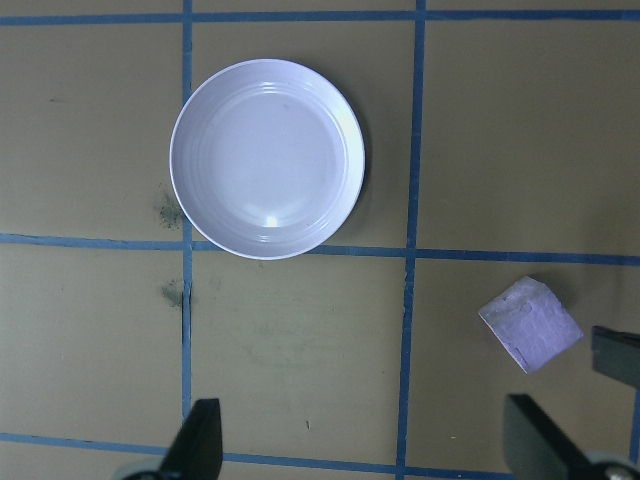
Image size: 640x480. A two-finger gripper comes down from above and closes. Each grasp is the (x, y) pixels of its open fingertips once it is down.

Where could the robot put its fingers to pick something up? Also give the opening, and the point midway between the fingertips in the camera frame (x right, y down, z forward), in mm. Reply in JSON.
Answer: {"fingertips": [[490, 348], [562, 295]], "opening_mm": 85, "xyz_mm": [195, 83, 450]}

